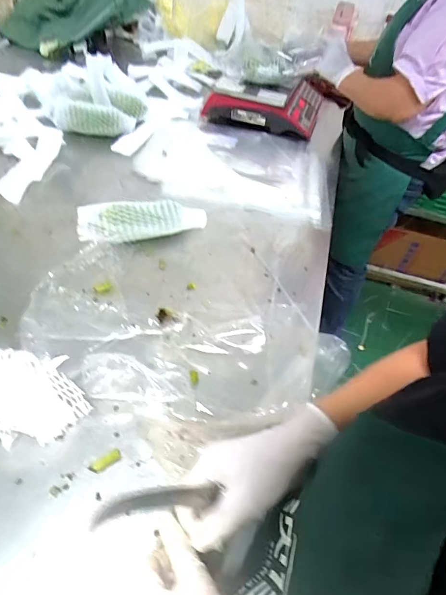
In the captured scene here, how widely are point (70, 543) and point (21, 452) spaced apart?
0.434ft

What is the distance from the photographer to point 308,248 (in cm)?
80.1

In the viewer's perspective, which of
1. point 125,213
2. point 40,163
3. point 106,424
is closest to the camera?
point 106,424

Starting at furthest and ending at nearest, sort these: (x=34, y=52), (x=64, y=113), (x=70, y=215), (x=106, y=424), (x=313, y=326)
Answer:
(x=34, y=52), (x=64, y=113), (x=70, y=215), (x=313, y=326), (x=106, y=424)

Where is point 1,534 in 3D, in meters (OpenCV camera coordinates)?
(-0.253, 0.270, 0.435)

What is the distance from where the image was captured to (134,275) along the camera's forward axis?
2.266 feet

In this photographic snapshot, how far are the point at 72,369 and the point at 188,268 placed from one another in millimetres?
291

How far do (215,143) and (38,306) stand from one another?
2.193ft

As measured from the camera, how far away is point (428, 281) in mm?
1947

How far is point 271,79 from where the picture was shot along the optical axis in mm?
1068

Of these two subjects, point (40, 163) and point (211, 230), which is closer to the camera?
point (211, 230)

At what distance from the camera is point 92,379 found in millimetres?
505

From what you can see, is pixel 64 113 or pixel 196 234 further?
pixel 64 113

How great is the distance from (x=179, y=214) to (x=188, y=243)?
2.47 inches

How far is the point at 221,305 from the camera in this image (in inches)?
25.40

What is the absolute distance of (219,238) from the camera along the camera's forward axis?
0.799 m

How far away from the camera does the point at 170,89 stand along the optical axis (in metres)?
1.198

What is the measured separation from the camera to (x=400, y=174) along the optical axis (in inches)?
39.36

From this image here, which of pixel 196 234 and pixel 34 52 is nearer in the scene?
pixel 196 234

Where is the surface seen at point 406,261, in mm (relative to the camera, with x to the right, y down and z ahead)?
(948, -186, 1916)

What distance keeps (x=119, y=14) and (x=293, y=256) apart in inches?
56.39

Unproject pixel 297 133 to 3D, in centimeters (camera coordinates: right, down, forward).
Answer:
(22.6, -49.7, 110.8)

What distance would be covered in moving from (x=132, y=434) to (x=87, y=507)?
0.321 ft
